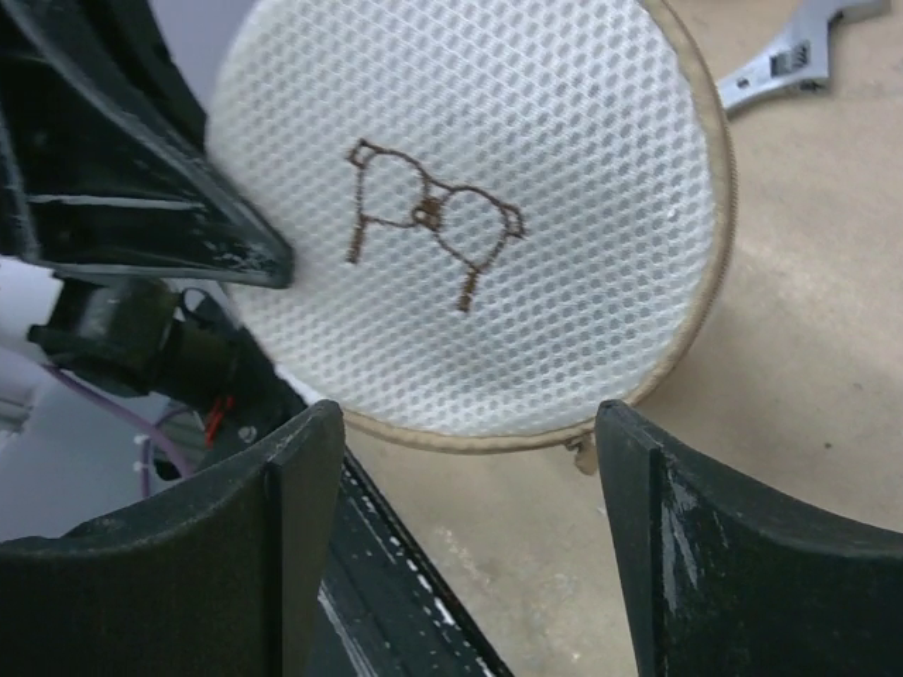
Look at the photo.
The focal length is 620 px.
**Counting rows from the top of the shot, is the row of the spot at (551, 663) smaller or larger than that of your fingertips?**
The row number is larger for the spot at (551, 663).

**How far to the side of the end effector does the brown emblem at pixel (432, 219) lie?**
About 1 cm to the left, I think.

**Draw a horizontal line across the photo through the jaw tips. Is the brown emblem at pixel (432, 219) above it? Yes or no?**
Yes.

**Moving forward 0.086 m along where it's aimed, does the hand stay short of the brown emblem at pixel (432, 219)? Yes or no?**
No

